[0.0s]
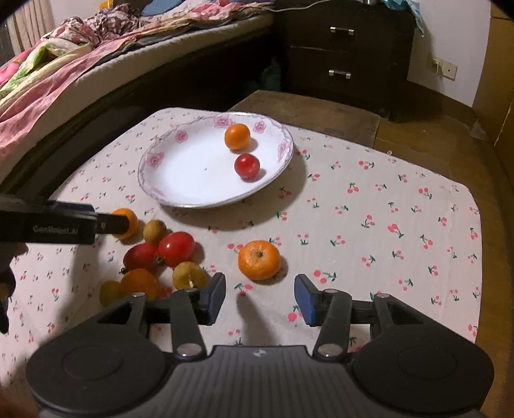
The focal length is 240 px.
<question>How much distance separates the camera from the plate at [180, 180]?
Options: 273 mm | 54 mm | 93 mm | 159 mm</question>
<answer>273 mm</answer>
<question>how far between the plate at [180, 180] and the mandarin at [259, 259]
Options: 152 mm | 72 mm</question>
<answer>152 mm</answer>
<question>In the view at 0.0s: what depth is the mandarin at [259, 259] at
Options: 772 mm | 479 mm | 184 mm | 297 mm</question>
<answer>184 mm</answer>
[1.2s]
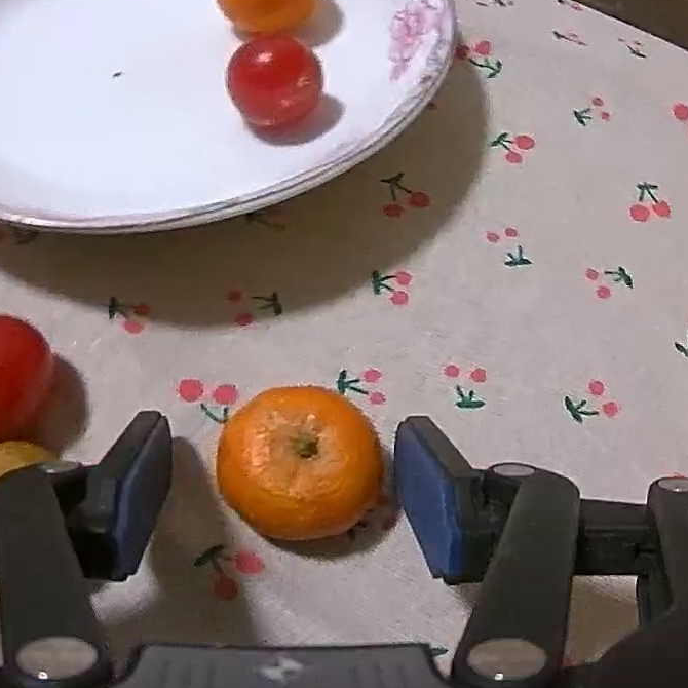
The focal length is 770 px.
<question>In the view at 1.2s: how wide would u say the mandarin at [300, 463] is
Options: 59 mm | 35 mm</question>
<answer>35 mm</answer>
